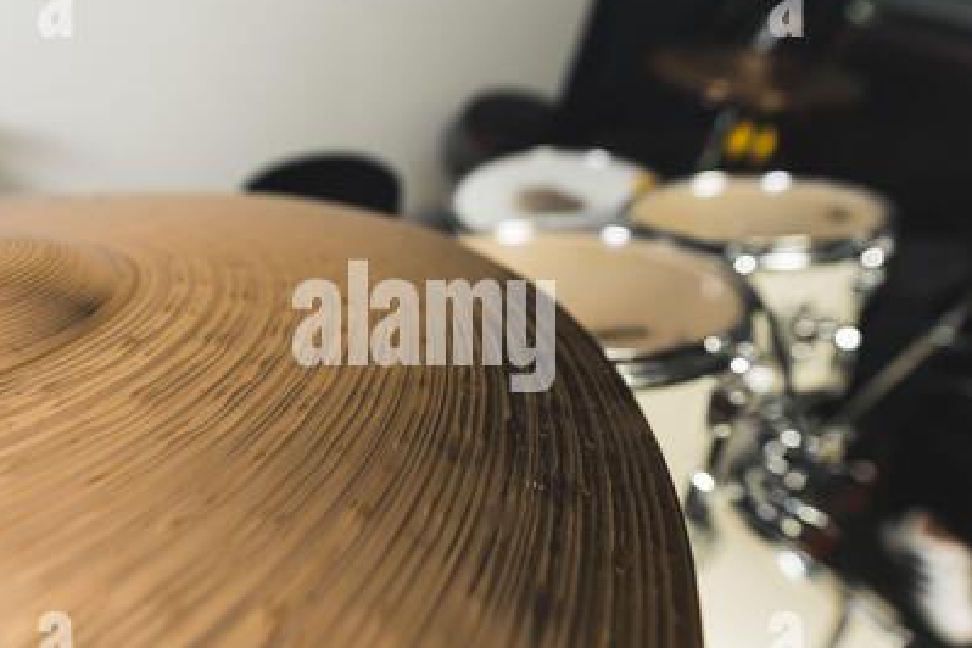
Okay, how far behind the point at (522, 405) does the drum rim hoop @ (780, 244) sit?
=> Approx. 0.517 meters.
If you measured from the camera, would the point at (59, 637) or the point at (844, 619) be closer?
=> The point at (59, 637).
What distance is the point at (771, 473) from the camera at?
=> Approx. 0.983 meters.
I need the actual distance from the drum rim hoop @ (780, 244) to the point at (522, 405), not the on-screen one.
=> Approx. 0.647 meters.
